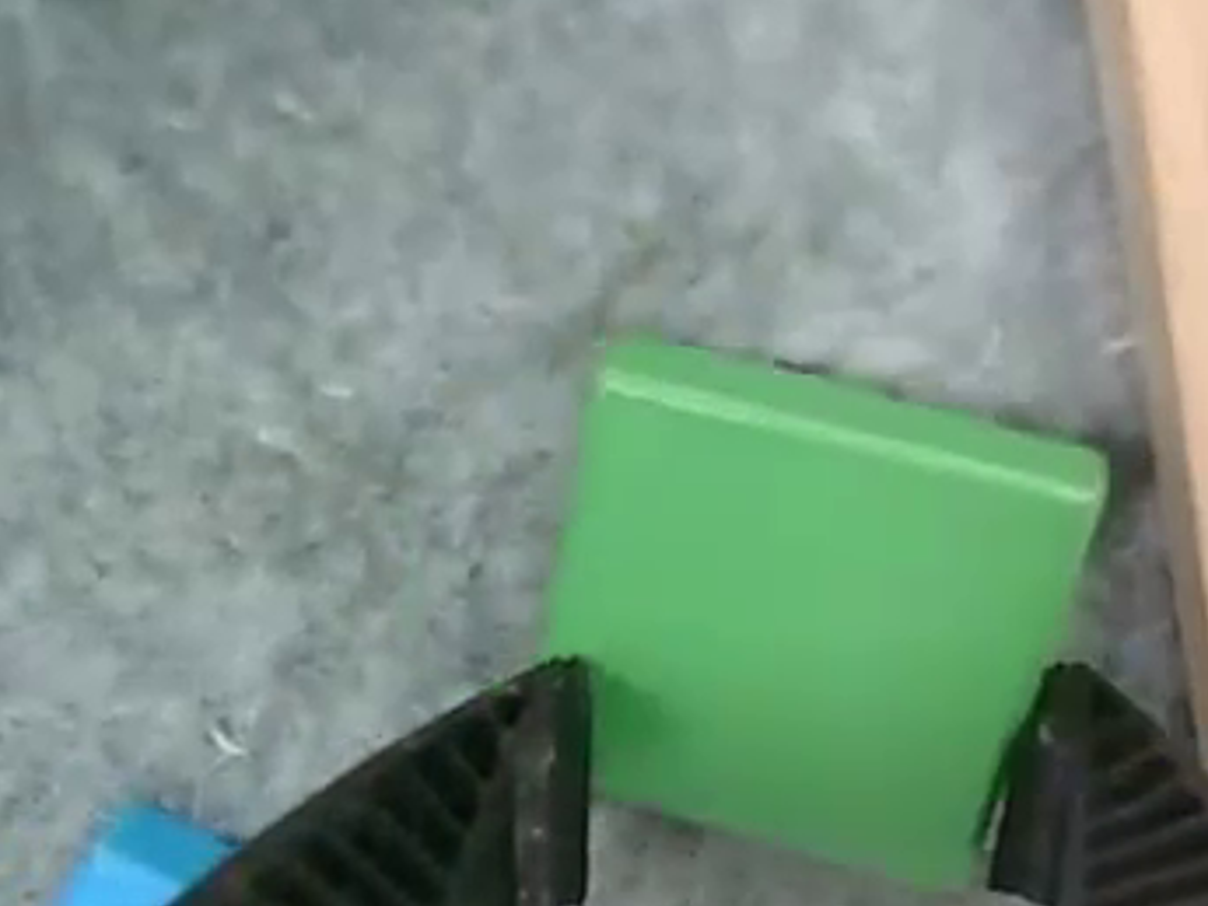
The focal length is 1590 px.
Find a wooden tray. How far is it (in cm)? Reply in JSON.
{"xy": [1160, 145], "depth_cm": 11.1}
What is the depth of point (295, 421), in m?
0.12
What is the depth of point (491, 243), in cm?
11.5
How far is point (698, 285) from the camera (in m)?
0.12
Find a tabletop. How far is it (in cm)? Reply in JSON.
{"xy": [68, 145], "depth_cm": 11.2}
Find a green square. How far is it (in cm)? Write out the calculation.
Location: (817, 582)
Edge pixels: (563, 544), (1043, 675)
Apparent size = √((1043 − 563)² + (675 − 544)²) = 498 px
Physical size ≈ 4.0 cm
Depth = focal length × physical size / apparent size = 1590 × 4.0 / 498 = 12.8 cm
